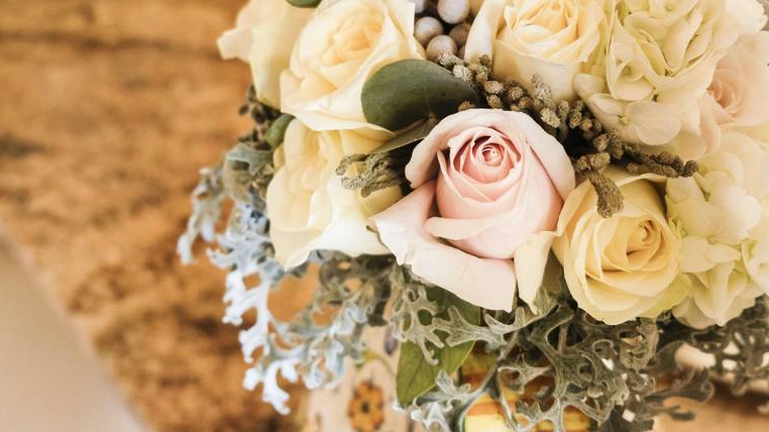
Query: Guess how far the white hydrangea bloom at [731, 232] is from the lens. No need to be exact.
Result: Roughly 15 in.
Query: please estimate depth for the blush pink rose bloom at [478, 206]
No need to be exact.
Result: It's 15 in away.
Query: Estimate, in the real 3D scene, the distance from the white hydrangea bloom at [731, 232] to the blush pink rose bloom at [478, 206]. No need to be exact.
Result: I get 3 in.
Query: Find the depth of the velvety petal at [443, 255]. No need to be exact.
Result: The velvety petal at [443, 255] sits about 15 in away.
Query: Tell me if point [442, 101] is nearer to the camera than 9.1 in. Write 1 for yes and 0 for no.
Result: 0
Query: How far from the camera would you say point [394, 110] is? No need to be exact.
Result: 16 in.
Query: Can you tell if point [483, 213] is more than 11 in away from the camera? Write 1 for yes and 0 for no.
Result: 1
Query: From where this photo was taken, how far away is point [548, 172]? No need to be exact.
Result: The camera is 16 in from point [548, 172].
